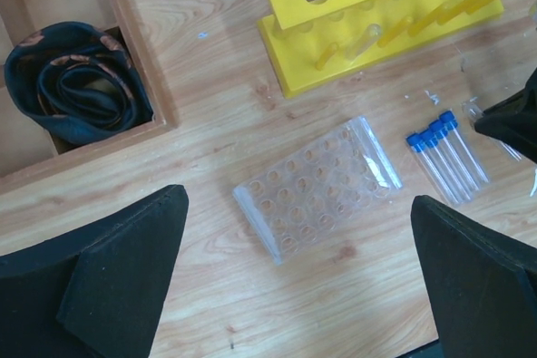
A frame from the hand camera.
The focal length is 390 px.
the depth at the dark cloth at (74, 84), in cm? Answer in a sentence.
The dark cloth at (74, 84) has a depth from the camera of 30.4 cm.
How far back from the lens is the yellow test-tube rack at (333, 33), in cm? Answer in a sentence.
The yellow test-tube rack at (333, 33) lies at roughly 36.4 cm from the camera.
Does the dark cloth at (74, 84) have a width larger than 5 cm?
Yes.
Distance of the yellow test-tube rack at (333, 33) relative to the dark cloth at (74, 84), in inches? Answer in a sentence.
The dark cloth at (74, 84) and the yellow test-tube rack at (333, 33) are 8.8 in apart.
